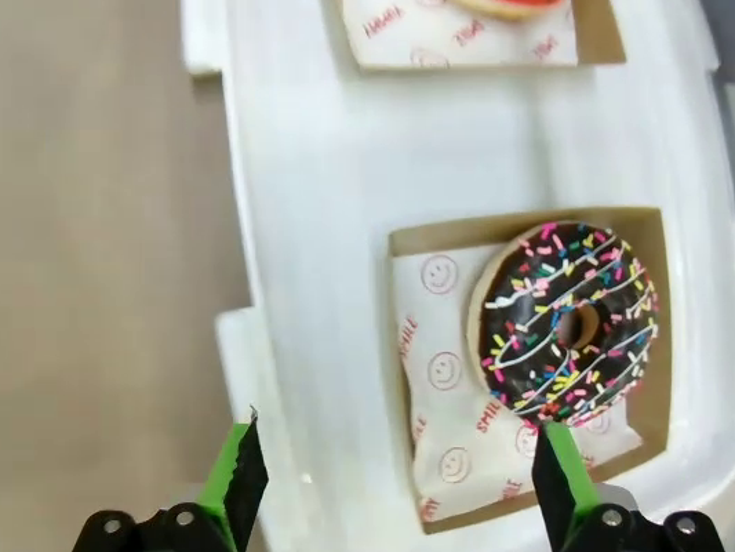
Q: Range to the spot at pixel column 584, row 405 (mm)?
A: 201
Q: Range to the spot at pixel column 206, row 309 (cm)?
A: 20.9
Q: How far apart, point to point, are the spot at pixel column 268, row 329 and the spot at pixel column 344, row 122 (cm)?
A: 9.4
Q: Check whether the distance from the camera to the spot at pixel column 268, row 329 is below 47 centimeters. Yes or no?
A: Yes
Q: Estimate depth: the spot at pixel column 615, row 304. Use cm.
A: 20.1
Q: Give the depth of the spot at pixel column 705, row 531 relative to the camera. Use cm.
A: 7.5
